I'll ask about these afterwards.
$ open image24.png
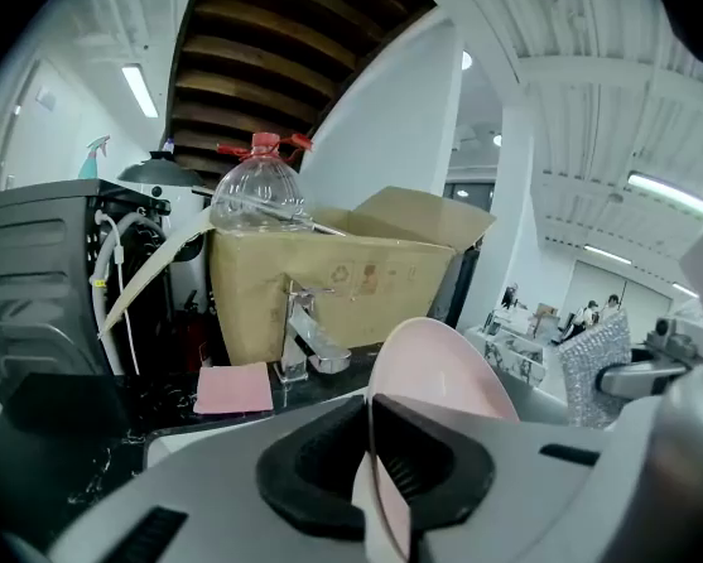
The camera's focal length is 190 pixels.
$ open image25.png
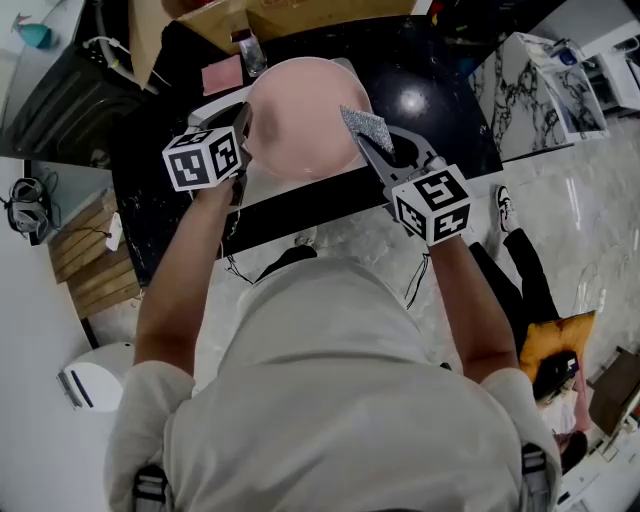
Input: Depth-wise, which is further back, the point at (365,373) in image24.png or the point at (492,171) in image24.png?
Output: the point at (492,171) in image24.png
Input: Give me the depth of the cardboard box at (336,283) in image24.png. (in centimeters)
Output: 33.9 cm
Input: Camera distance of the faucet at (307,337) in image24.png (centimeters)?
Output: 22.2 cm
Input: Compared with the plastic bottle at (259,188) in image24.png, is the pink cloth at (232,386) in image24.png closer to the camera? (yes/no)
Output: yes
